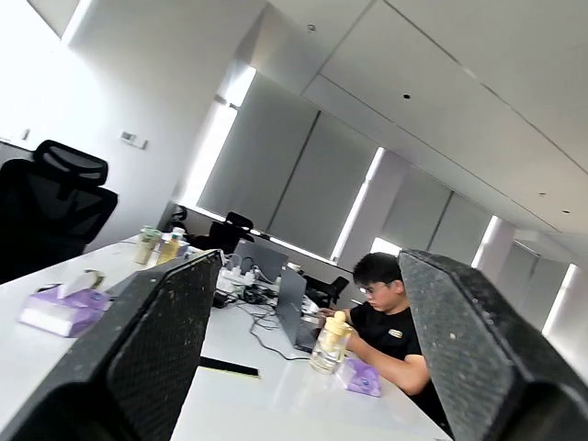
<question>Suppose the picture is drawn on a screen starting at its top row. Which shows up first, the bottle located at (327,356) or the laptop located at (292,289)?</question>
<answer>the laptop</answer>
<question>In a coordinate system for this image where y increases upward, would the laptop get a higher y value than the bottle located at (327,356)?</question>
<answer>yes</answer>
